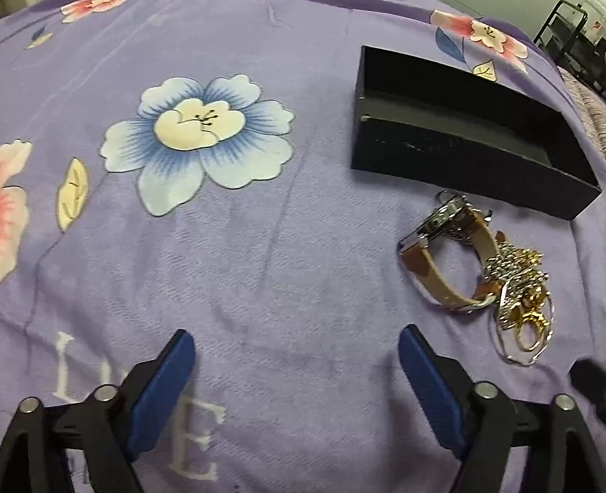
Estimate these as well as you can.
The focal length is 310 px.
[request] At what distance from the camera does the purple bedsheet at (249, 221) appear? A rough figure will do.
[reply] 163 mm
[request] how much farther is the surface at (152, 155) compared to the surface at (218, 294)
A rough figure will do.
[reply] 37 mm
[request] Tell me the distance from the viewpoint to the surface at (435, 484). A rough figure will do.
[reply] 104 mm
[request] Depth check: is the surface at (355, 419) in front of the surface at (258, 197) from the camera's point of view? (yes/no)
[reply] Yes
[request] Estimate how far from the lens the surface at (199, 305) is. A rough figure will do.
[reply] 137 mm
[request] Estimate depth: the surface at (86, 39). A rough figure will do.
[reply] 246 mm
